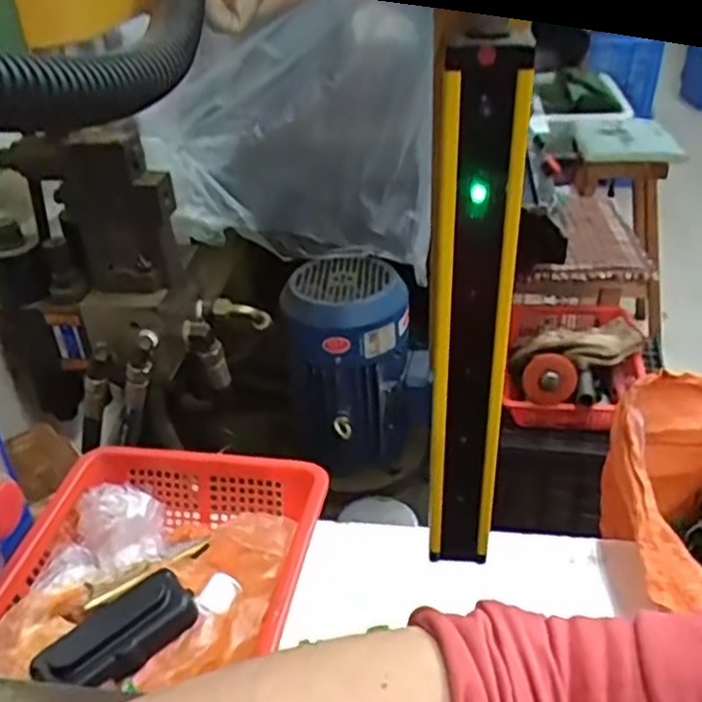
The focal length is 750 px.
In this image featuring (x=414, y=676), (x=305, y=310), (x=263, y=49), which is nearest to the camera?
(x=414, y=676)

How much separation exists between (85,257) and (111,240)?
0.198 ft

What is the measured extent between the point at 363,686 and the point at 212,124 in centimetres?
86.3

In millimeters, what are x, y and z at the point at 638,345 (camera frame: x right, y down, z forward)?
(458, -8, 1190)

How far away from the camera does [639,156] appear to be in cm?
177.4

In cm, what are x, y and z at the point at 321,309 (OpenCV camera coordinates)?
(-4.1, -5.9, 104.8)

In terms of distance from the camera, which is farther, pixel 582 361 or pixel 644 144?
pixel 644 144

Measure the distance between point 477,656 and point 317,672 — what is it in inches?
1.77

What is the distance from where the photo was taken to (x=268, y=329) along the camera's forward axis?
107.2 cm

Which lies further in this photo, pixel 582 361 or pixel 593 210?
pixel 593 210

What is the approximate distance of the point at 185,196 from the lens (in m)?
0.961

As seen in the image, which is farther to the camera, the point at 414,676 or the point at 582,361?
the point at 582,361

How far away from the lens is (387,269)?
112.4 cm

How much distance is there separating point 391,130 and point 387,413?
0.434m

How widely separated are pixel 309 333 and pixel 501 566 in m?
0.495

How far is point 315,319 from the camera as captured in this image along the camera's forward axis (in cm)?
106.3

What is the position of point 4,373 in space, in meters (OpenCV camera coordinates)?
(-0.486, 0.032, 1.046)

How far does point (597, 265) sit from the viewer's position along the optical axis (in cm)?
128.1

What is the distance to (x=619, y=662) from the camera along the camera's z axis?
0.665 ft

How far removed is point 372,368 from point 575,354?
34.0 cm

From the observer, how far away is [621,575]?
640 millimetres

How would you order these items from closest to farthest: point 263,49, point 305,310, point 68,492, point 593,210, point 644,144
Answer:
1. point 68,492
2. point 263,49
3. point 305,310
4. point 593,210
5. point 644,144

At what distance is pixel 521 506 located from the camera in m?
1.167
